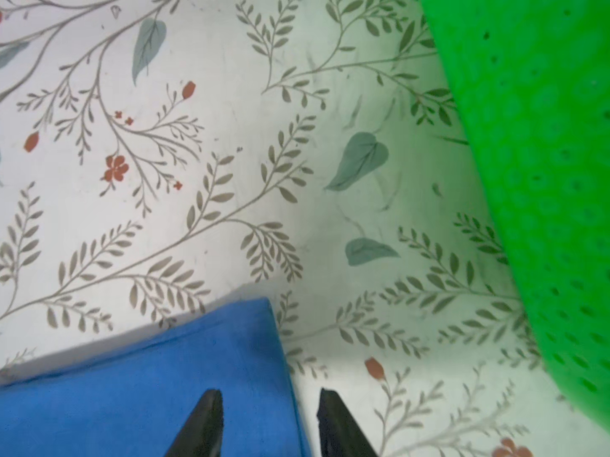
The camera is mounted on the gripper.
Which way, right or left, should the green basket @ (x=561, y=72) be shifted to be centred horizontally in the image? left
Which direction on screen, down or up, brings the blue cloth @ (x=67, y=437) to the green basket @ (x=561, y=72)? up
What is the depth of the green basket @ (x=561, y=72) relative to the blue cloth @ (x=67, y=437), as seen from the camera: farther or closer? closer
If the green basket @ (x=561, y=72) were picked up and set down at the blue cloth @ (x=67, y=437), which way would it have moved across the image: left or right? left
